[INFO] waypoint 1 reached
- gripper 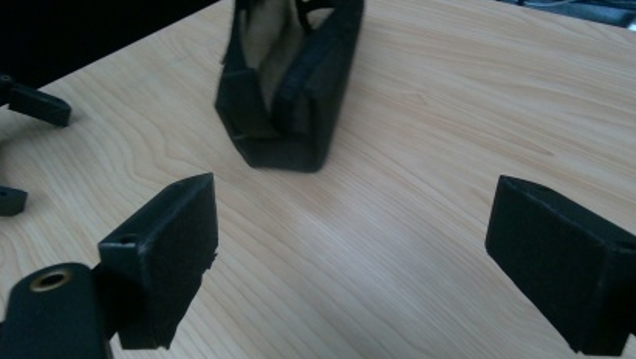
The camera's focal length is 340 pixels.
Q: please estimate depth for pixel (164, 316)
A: 2.7 in
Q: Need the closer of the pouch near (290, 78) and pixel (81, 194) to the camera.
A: the pouch near (290, 78)
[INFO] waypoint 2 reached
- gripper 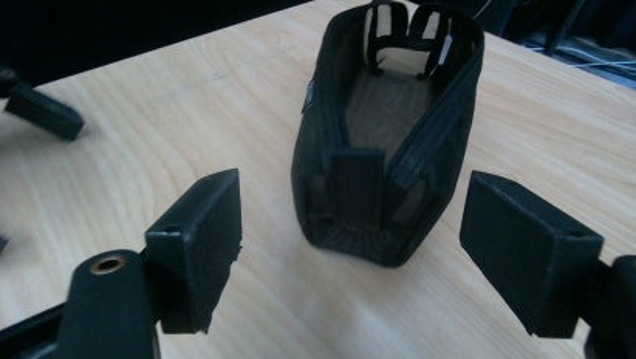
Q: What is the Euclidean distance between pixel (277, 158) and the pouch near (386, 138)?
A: 3.1 in
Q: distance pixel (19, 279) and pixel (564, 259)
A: 8.8 in
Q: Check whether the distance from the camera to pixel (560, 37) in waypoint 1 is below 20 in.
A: yes
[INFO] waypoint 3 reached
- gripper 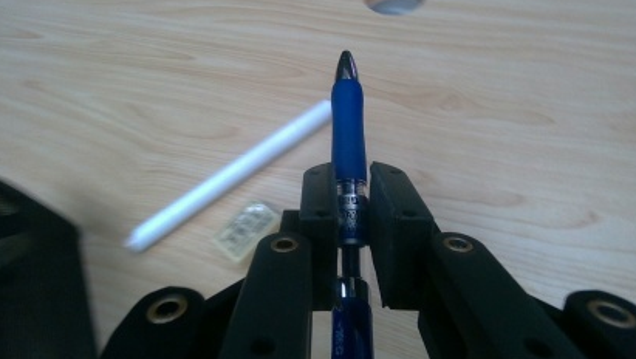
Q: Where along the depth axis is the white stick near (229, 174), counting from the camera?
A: 7.8 in
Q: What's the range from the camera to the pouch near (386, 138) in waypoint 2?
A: 9.5 in
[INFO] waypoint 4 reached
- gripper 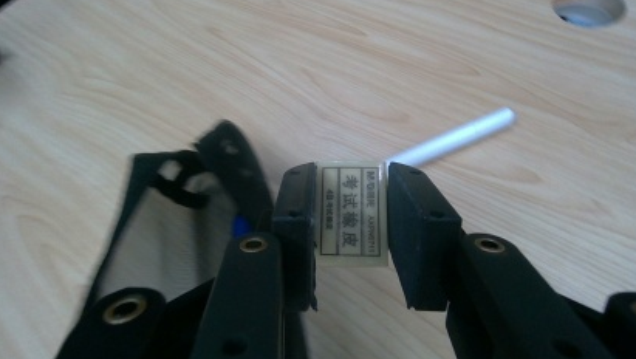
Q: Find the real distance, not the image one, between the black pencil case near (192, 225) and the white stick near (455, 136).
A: 7.3 in
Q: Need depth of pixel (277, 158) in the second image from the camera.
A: 9.0 in
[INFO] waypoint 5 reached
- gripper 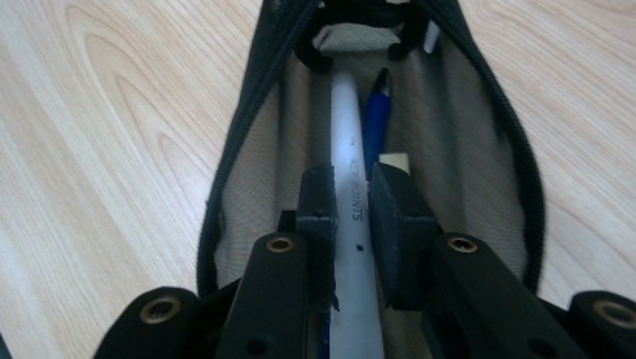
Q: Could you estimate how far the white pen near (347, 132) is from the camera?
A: 5.4 in
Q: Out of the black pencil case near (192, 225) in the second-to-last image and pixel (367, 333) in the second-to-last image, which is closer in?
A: pixel (367, 333) in the second-to-last image
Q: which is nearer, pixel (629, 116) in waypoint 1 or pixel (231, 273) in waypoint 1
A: pixel (231, 273) in waypoint 1
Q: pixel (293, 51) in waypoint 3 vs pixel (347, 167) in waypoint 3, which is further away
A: pixel (293, 51) in waypoint 3
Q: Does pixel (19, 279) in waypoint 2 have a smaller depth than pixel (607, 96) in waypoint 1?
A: yes
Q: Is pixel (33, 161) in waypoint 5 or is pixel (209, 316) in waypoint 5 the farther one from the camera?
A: pixel (33, 161) in waypoint 5
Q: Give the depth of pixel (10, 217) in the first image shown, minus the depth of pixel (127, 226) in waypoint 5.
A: 2.1 in
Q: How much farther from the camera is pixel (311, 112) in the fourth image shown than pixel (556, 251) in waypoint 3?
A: 3.8 in
